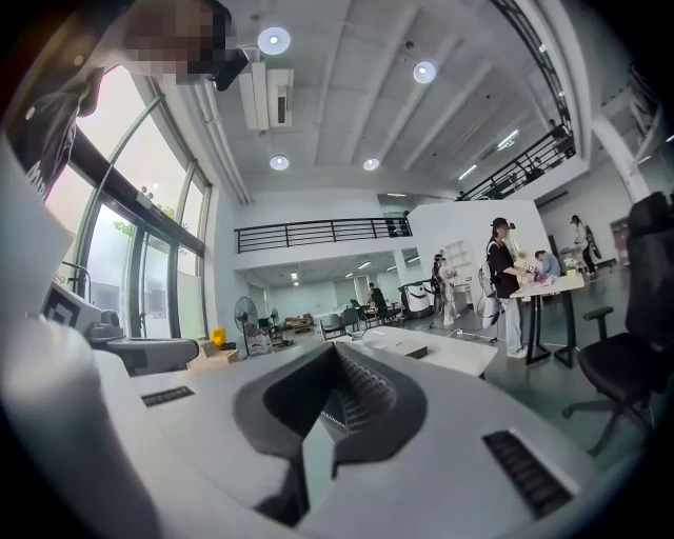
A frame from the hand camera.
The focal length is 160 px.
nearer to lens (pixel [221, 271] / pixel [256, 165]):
pixel [221, 271]
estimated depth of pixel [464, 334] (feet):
7.1
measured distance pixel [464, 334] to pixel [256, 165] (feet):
23.1
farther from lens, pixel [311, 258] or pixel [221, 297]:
pixel [311, 258]
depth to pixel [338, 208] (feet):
17.3
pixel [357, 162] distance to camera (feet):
18.1
